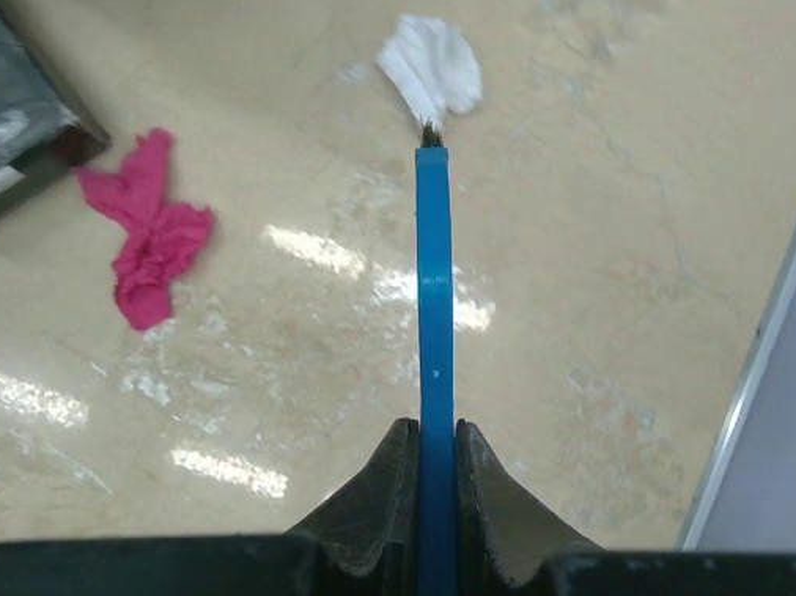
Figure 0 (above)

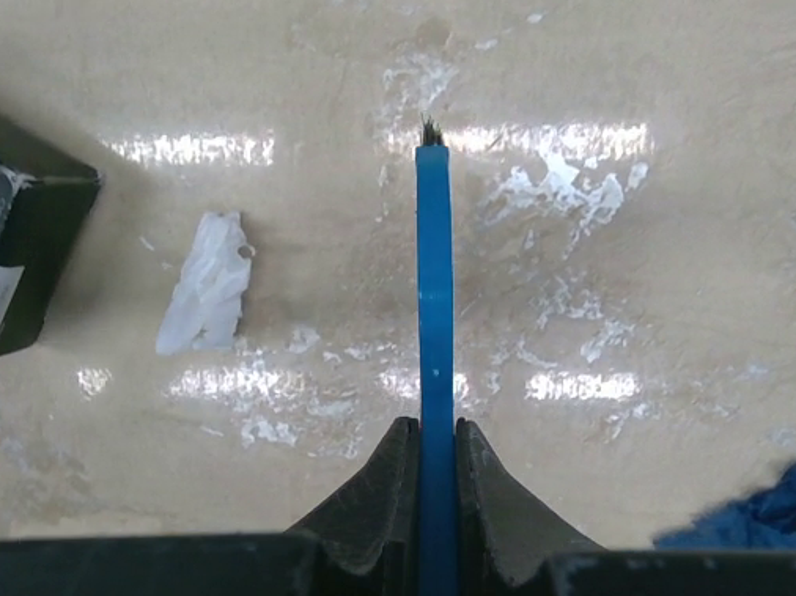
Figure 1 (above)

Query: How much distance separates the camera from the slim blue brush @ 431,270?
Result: 13.6 centimetres
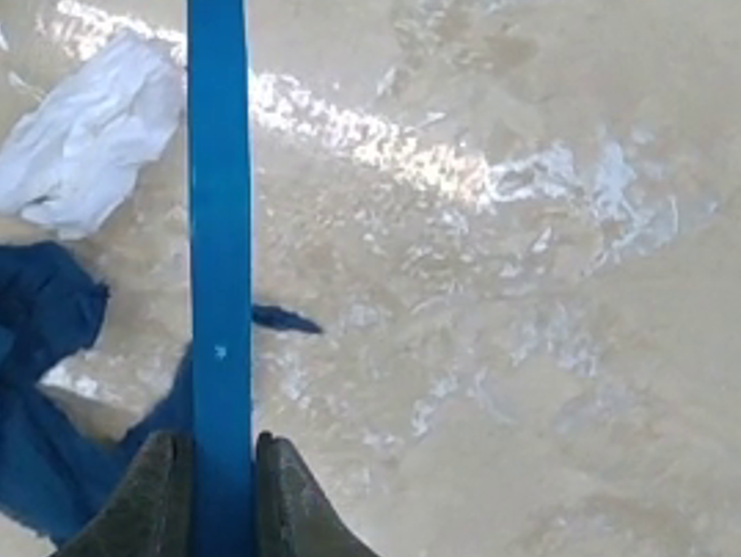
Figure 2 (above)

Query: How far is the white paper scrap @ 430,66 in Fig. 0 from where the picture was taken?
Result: 37.3 centimetres
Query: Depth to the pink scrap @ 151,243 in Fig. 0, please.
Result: 35.6 centimetres
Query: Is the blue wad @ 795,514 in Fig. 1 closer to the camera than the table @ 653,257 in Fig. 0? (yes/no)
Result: yes
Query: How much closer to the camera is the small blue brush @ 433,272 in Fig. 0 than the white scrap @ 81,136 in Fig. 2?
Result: 20.0 centimetres
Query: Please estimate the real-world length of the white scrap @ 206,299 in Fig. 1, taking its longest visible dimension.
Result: 6.8 centimetres
